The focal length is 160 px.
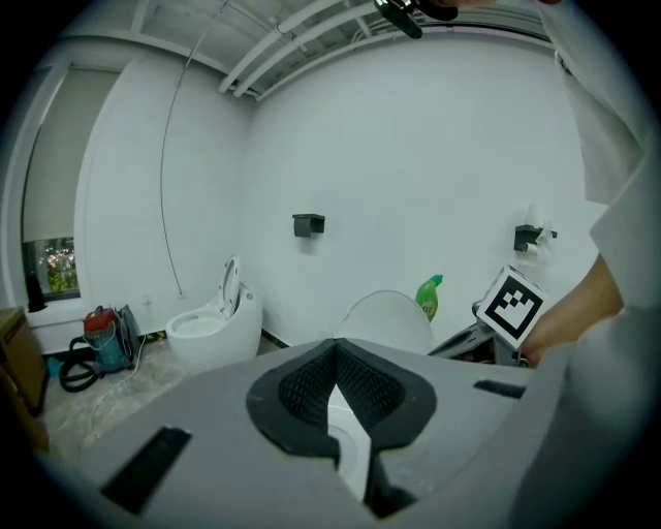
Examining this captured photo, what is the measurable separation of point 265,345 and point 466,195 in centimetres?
176.1

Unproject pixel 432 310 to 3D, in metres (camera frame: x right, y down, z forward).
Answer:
(0.314, 0.154, 0.425)

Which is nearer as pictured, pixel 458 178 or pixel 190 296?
pixel 458 178

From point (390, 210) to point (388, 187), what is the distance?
0.387 ft

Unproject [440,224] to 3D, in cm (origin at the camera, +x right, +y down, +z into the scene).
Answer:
(48.3, -16.2, 60.1)

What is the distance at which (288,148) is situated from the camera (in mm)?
1057

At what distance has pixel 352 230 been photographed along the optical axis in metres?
0.831

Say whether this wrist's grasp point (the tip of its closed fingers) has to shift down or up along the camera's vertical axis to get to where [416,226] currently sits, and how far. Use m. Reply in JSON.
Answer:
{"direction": "up", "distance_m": 0.211}

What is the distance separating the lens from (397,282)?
72.5 centimetres

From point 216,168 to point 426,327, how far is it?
2.005m

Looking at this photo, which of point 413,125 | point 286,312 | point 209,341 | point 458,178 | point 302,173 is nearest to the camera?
point 458,178

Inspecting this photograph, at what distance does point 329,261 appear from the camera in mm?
925

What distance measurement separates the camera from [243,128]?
132.7 cm

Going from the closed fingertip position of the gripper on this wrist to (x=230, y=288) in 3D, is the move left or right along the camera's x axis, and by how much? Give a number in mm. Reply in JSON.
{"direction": "left", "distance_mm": 650}

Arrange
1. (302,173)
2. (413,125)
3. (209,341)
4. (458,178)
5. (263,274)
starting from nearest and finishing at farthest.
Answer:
(458,178)
(413,125)
(209,341)
(302,173)
(263,274)

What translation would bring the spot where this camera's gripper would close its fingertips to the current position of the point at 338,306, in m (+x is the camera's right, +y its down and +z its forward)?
(0.033, 0.220, 0.806)

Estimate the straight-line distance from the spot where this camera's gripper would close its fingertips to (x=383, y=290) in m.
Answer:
0.407

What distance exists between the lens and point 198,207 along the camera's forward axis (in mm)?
1179

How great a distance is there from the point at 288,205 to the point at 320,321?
0.852m

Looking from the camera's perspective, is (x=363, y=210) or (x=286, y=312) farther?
(x=286, y=312)

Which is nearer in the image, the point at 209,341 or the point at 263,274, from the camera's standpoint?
the point at 209,341

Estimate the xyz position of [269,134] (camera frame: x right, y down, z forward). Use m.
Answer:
(-0.597, -1.210, 1.193)

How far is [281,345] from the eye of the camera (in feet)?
4.086

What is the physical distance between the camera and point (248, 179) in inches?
54.25

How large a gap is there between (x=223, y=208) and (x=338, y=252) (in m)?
1.344

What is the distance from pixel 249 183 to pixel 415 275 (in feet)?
5.370

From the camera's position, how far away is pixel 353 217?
0.821 metres
